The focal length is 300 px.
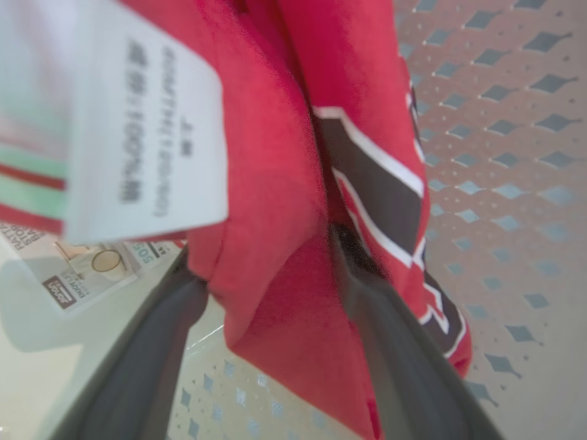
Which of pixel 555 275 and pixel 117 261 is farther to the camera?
pixel 117 261

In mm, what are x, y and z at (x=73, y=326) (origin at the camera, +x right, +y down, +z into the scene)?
(-109, 53, 144)

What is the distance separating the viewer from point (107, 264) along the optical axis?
144mm

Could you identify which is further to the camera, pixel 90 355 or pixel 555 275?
pixel 90 355

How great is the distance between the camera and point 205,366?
5.82 inches

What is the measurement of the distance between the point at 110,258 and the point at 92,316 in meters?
0.03

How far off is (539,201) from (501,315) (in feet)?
0.13

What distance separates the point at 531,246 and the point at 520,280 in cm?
1.1

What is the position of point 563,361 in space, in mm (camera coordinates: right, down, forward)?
(78, 41, 87)

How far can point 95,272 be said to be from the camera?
14.3cm

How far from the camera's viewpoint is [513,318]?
0.10 meters

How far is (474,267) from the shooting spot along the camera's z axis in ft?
0.36

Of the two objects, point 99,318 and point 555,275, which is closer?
point 555,275

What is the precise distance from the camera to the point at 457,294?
0.366 ft

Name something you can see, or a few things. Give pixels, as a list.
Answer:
- clothing [272,183]
- white tag [149,121]

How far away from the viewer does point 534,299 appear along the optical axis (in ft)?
0.31

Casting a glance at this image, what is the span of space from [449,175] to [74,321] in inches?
7.19

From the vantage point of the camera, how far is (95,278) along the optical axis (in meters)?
0.14
